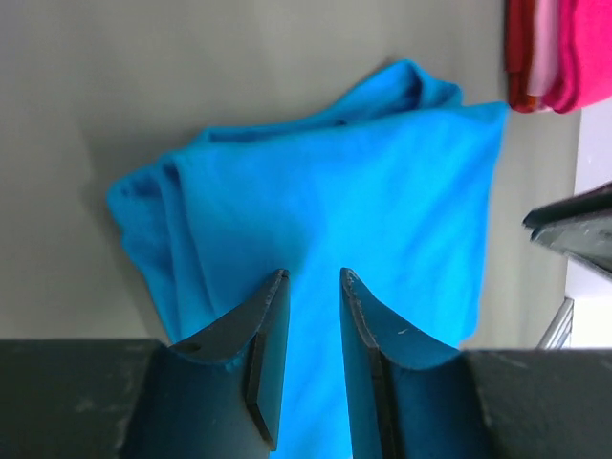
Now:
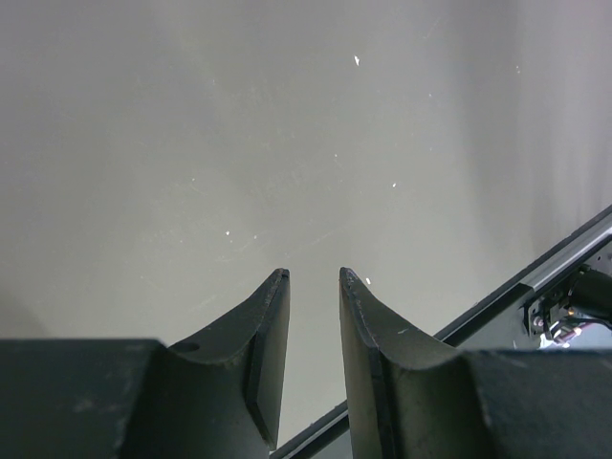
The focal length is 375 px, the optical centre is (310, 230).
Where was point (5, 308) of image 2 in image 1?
out of view
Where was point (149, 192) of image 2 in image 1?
out of view
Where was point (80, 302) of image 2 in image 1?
out of view
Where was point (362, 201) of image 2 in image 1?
out of view
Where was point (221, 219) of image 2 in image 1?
out of view
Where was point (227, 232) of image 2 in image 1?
out of view
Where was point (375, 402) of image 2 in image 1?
on the gripper
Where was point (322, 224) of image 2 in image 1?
out of view
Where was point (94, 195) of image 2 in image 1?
out of view
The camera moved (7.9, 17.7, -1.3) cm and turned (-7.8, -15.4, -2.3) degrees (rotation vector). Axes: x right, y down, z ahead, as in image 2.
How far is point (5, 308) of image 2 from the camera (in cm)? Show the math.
In image 1: out of view, so can't triangulate
Depth by eye ≈ 21.6 cm
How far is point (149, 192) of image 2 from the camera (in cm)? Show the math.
In image 1: out of view, so can't triangulate
Depth by eye ≈ 23.3 cm
